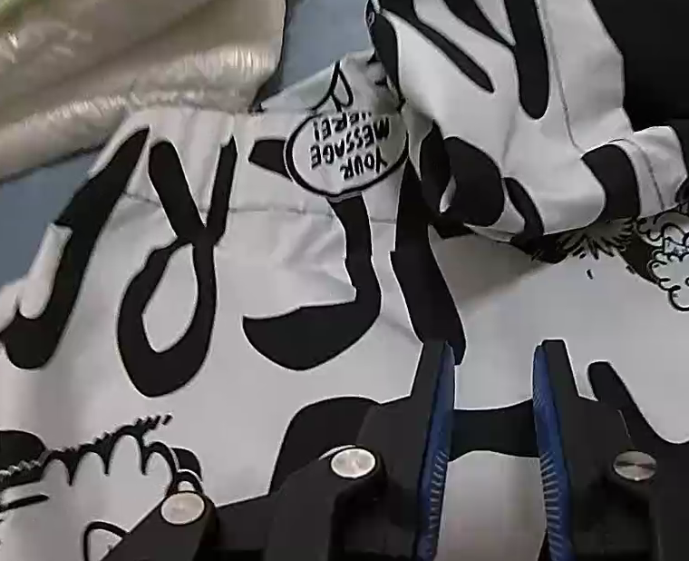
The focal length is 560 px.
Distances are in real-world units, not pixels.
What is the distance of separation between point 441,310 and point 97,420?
0.12 metres

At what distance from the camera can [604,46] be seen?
0.16m

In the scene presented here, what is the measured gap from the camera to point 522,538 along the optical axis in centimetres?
12.1

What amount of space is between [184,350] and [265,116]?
11.4cm

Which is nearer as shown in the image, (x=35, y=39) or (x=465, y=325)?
(x=465, y=325)

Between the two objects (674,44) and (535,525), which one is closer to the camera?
(535,525)

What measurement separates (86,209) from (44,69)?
0.07 meters

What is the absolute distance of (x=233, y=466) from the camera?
6.19 inches

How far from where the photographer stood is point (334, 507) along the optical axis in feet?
0.24

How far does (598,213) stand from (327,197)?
4.01 inches

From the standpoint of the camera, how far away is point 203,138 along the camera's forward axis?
0.24m

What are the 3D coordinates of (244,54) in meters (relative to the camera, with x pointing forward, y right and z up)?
(0.255, -0.054, 0.108)

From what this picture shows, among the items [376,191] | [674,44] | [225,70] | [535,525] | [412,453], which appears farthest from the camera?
[225,70]

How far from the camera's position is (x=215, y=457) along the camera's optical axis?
0.524 feet

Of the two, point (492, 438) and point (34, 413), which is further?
point (34, 413)

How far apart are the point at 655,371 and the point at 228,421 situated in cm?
12.6

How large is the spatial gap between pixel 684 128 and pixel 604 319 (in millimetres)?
68

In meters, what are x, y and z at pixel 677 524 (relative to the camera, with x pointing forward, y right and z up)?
(0.059, 0.042, -0.034)

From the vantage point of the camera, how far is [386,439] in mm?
91

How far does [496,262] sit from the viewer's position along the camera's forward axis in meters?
0.17

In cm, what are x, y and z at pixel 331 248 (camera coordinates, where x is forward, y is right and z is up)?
(19.6, -0.5, 1.1)

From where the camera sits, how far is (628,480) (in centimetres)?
7.0

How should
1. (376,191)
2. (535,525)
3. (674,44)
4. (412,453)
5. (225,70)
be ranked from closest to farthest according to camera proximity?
(412,453)
(535,525)
(674,44)
(376,191)
(225,70)
